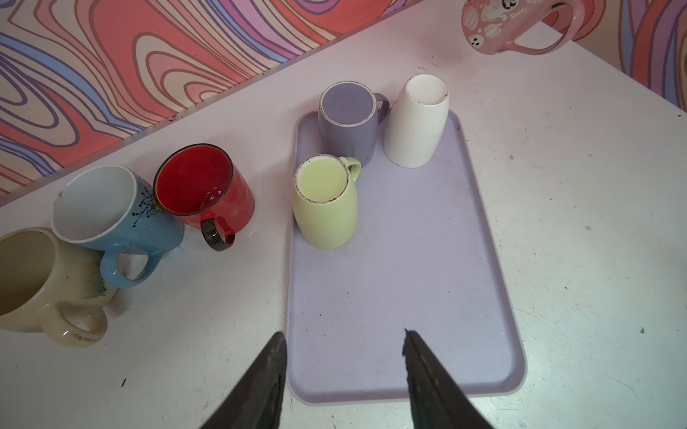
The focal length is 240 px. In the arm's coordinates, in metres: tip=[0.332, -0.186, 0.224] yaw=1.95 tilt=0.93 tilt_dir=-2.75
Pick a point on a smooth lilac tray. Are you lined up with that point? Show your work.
Smooth lilac tray: at (409, 297)
Spot straight below the gripper: (345, 342)
Error right in the image ≈ 0.080 m
Error up in the image ≈ 0.048 m
Image right, in the arm's axes = (cos(yaw), sin(yaw)) = (cos(1.95), sin(1.95)) = (-0.370, 0.929)
Image up, in the arm's axes = (-sin(yaw), cos(yaw)) = (-0.929, -0.370)
Move = error right · image right + error up · image up = 0.080 · (-0.370, 0.929) + 0.048 · (-0.929, -0.370) = (-0.074, 0.057) m
Target = tip + move = (0.332, -0.186) + (-0.074, 0.057) = (0.258, -0.129) m
Distance to move = √((-0.074)² + 0.057²) = 0.093 m
Lined up (within 0.02 m)? 0.093 ≥ 0.02, so no
